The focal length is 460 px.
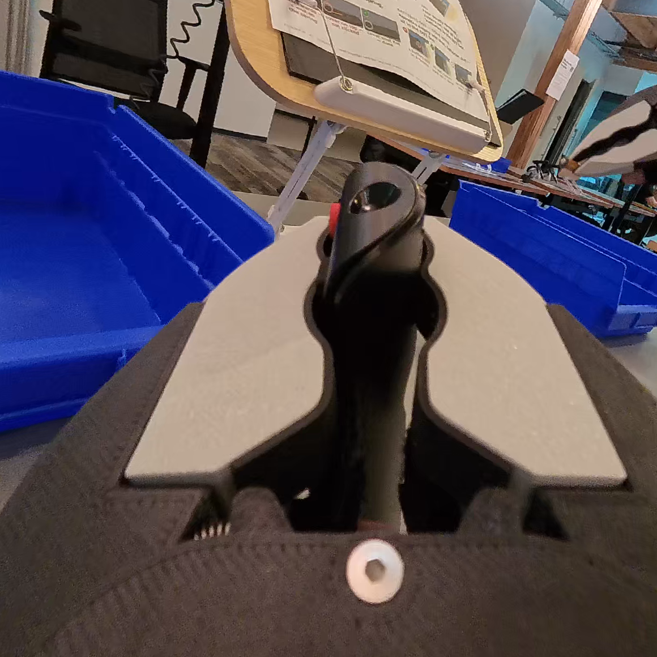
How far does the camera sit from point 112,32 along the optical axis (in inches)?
75.84

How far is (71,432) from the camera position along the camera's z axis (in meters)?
0.076

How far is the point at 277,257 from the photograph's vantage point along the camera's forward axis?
0.350 ft

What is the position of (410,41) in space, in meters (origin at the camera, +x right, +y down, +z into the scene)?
(0.082, -0.285, 0.402)

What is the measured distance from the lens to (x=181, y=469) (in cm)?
7.0

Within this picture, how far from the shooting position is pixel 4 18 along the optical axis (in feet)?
10.488

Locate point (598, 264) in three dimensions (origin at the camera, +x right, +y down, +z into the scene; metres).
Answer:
(0.309, -0.077, 0.481)

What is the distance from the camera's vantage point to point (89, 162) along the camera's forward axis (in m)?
0.408

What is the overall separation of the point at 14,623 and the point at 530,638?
54 mm

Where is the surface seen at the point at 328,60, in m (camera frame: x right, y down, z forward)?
(0.001, -0.221, 0.341)

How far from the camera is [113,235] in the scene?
375mm

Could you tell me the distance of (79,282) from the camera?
0.326m

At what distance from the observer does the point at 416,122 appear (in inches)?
14.86
